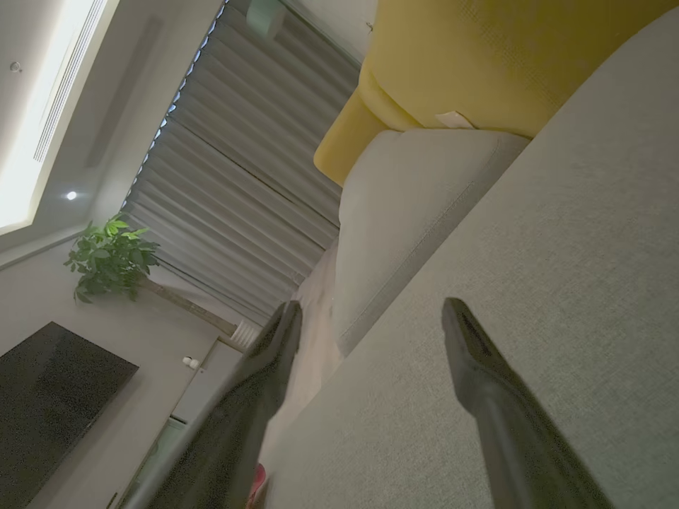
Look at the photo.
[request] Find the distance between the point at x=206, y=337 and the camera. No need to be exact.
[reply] about 3.7 m
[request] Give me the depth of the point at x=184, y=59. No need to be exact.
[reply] about 3.5 m
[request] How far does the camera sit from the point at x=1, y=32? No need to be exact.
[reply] about 2.1 m
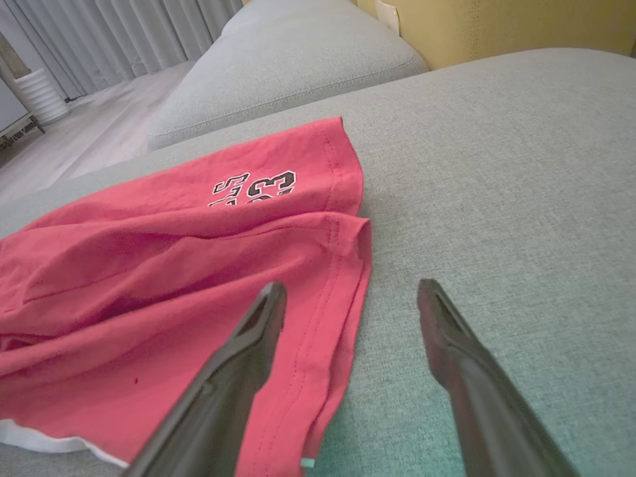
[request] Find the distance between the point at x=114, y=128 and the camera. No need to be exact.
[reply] about 2.2 m
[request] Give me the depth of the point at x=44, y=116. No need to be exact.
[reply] about 2.9 m
